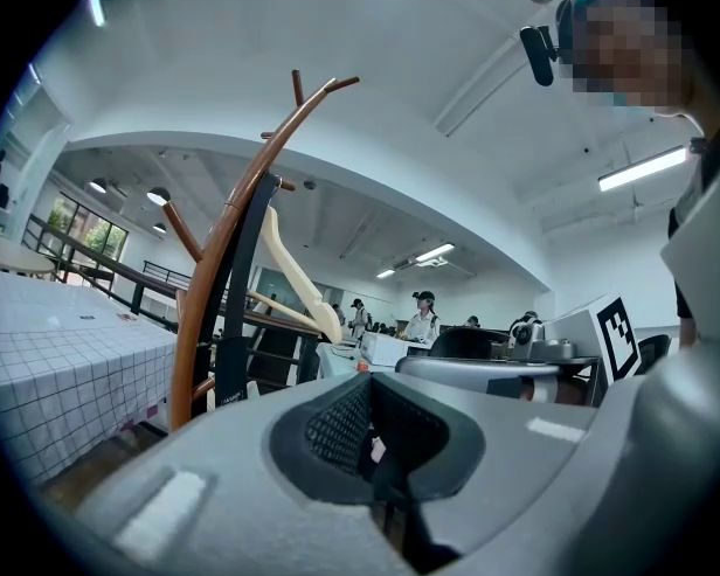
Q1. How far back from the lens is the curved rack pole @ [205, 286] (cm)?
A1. 19.9

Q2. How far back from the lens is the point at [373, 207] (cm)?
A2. 338.9

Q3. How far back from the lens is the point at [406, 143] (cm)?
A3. 144.0

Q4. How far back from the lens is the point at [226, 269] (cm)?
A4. 25.1

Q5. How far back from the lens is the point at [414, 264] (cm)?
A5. 431.6

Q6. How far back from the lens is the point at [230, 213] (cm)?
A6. 21.6

